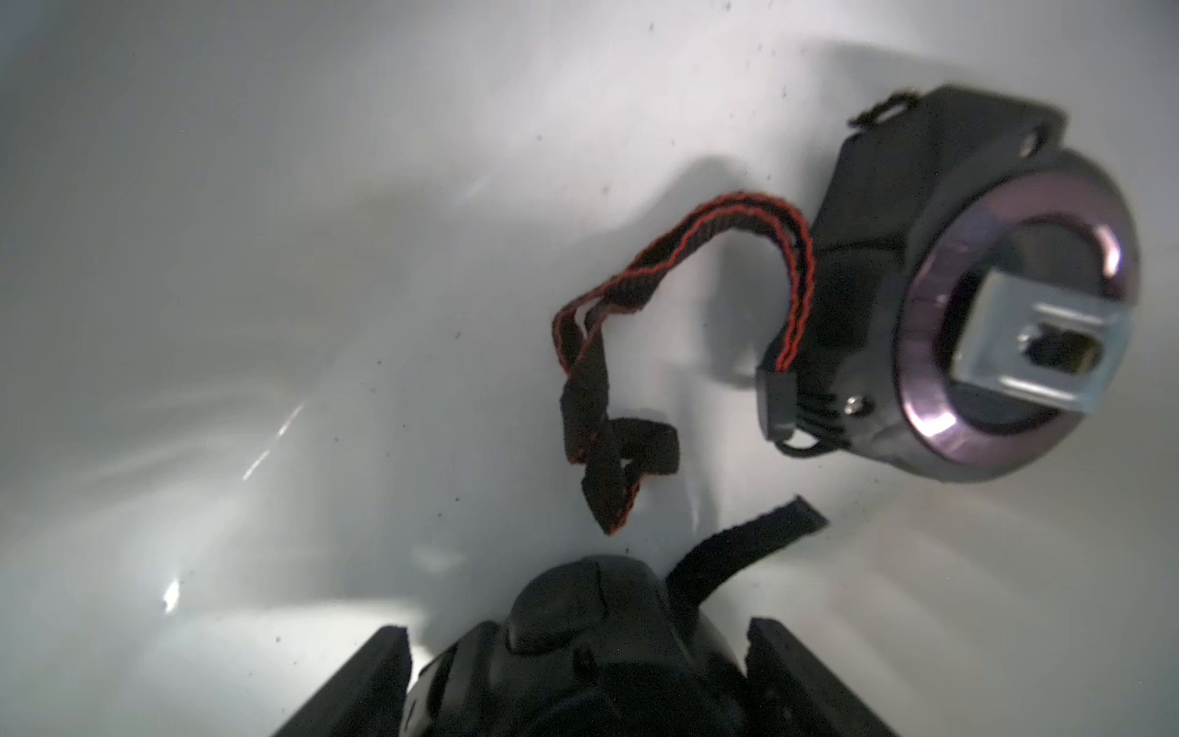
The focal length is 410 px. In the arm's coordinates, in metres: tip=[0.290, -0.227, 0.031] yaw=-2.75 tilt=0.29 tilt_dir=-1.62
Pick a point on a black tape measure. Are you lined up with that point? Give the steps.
Black tape measure: at (594, 664)
Going straight down, the gripper lands at: (568, 578)
Gap right in the picture ≈ 0.001 m
Gap up in the picture ≈ 0.008 m, after correcting for the viewing angle (in raw pixels, the point is below the landing spot)
Picture right, in the arm's axes = (cos(yaw), sin(yaw)) = (cos(-2.75), sin(-2.75)) = (-0.924, -0.382)
Picture up, in the arm's axes = (-sin(yaw), cos(yaw)) = (0.382, -0.924)
Move = gap right * picture right + gap up * picture up = 0.001 * (-0.924, -0.382) + 0.008 * (0.382, -0.924) = (0.002, -0.008) m
New position = tip + move = (0.290, -0.227) + (0.002, -0.008) = (0.292, -0.235) m
Distance to move = sqrt(0.002^2 + (-0.008)^2) = 0.008 m
Lined up (within 0.02 m)? 0.008 < 0.02, so yes
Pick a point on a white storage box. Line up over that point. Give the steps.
White storage box: at (255, 255)
Going straight down, the gripper lands at: (568, 578)
Gap right in the picture ≈ -0.065 m
Gap up in the picture ≈ 0.078 m
Picture right, in the arm's axes = (cos(yaw), sin(yaw)) = (cos(-2.75), sin(-2.75)) = (-0.924, -0.382)
Picture up, in the arm's axes = (-sin(yaw), cos(yaw)) = (0.382, -0.924)
Move = gap right * picture right + gap up * picture up = -0.065 * (-0.924, -0.382) + 0.078 * (0.382, -0.924) = (0.090, -0.047) m
New position = tip + move = (0.290, -0.227) + (0.090, -0.047) = (0.380, -0.274) m
Distance to move = sqrt(0.090^2 + (-0.047)^2) = 0.102 m
Lined up before the move (within 0.02 m)? 0.102 >= 0.02, so no
